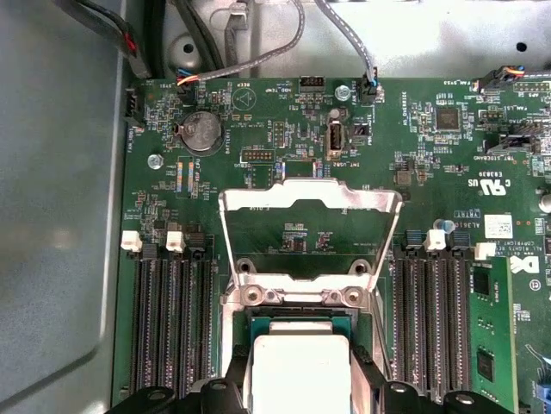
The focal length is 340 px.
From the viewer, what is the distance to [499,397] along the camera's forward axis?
0.133 meters

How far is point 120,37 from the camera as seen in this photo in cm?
14.8

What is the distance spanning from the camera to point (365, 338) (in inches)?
6.27

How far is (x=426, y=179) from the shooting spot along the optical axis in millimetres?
167

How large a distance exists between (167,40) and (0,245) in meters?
0.147

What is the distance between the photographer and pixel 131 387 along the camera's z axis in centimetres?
16.0

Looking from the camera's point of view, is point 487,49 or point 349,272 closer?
point 349,272

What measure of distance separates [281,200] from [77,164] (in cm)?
9.0

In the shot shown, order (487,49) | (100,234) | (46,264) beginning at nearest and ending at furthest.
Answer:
(46,264) < (100,234) < (487,49)

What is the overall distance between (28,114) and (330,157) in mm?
123

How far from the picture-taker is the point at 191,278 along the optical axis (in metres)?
0.163

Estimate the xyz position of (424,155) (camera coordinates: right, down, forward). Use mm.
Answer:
(74, -27, 168)

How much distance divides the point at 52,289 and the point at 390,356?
14.6cm

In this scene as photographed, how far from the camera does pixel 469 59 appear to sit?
0.612ft

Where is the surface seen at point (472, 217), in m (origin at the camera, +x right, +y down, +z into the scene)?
(0.095, 0.003, 0.164)

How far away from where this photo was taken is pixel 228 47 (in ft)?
0.637

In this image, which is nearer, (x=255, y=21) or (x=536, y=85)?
(x=536, y=85)
